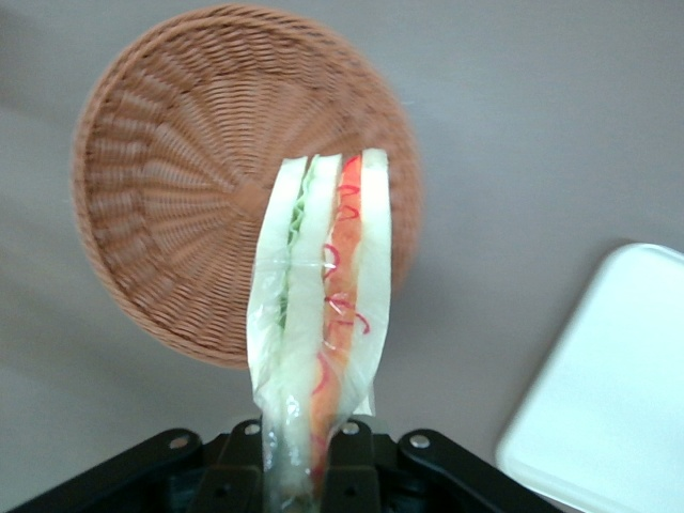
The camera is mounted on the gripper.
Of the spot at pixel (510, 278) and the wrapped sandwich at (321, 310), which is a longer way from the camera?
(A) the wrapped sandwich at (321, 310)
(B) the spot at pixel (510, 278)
B
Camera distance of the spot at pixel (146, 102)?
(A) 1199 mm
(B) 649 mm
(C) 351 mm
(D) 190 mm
C
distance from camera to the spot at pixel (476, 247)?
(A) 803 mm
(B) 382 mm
B
